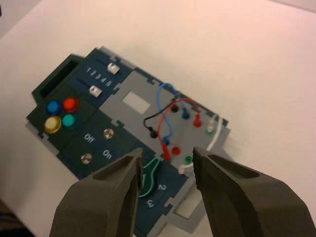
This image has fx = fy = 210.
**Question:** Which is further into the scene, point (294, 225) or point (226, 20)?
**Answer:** Probably point (226, 20).

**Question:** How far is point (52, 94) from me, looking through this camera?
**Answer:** About 0.408 metres.

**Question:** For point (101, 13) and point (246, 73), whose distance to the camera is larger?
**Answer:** Point (101, 13) lies farther out.

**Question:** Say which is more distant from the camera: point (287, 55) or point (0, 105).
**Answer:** I think point (0, 105).

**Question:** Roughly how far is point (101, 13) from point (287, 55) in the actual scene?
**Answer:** Somewhere around 0.501 metres.

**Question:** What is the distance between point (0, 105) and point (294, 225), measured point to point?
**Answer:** Looks like 0.648 metres.

